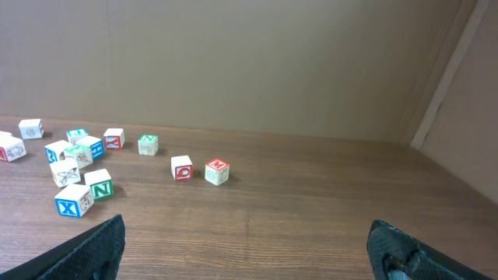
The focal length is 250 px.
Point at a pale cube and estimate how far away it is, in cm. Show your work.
Position in the image: (75, 197)
Opposite edges: (74, 184), (74, 217)
Size in pixels = 217 − 184 = 33 px
Real size ≈ 4.3 cm
Distance from the camera = focal length × real size / size in pixels = 250 × 4.3 / 33 = 32.6 cm
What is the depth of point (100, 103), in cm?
58.2
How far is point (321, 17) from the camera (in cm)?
54.0
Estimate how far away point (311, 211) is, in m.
0.393
